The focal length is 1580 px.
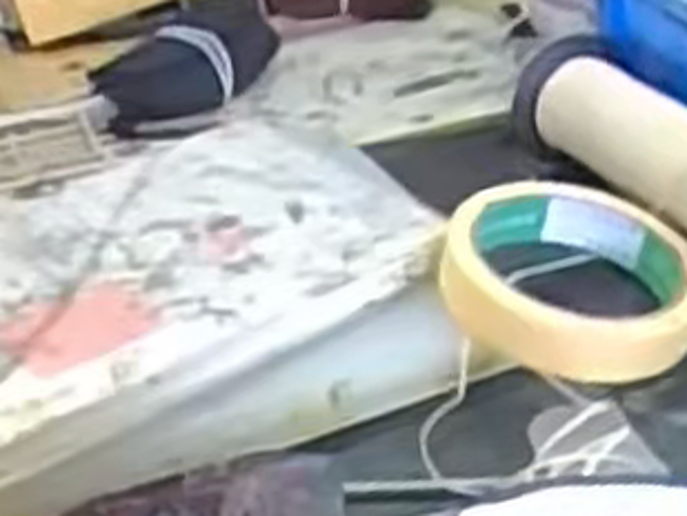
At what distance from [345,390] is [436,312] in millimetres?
47

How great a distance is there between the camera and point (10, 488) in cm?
50.5

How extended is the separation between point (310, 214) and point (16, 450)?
162mm

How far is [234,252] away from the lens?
601 mm

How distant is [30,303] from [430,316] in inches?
5.64

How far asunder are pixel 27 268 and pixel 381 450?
168 millimetres

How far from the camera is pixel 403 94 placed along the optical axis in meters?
0.806

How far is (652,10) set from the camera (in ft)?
2.276

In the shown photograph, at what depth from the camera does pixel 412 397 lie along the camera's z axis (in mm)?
551

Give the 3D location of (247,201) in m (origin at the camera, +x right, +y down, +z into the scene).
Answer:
(-0.038, -0.023, 0.635)

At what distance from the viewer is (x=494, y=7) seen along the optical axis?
2.963 feet

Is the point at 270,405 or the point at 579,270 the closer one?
the point at 270,405

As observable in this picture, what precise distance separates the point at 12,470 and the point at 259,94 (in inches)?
13.40

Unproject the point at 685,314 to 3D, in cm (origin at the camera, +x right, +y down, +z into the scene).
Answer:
(12.0, 2.0, 54.9)

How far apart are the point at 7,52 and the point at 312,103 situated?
0.197m

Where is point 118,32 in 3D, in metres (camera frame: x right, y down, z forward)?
(-0.126, -0.127, 0.898)

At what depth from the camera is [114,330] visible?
55.4cm

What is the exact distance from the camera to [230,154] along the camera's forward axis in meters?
0.671

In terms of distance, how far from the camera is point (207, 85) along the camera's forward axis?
0.801 m
